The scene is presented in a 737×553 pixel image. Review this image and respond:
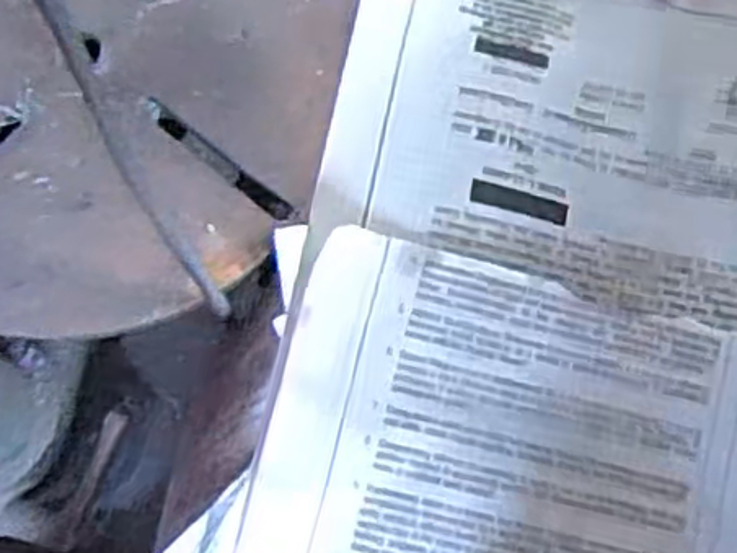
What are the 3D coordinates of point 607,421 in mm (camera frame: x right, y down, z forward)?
(55, 33, 243)

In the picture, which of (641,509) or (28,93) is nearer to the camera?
(641,509)

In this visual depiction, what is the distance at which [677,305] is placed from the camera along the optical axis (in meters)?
0.252

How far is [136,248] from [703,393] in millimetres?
529

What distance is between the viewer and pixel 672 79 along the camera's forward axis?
25.6cm

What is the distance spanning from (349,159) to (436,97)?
0.085 ft

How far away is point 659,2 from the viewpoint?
25.4cm

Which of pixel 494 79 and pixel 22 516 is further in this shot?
pixel 22 516

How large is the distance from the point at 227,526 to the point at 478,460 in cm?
45.0

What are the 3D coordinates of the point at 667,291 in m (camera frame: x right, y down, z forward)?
(0.073, 0.004, 0.253)

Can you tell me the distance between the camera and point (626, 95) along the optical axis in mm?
255

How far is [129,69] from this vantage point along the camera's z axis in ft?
2.477

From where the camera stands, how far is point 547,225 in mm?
249

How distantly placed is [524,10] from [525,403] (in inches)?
3.72

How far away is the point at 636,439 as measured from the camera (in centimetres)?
24.3

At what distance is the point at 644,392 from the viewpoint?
244mm

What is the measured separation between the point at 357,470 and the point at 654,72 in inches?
4.71

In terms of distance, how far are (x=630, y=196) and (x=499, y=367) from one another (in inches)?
2.15

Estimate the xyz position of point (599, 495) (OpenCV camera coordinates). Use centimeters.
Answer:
(5.2, 4.9, 24.1)

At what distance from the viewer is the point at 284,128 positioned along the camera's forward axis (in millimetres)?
744

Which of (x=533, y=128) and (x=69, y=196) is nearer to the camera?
(x=533, y=128)
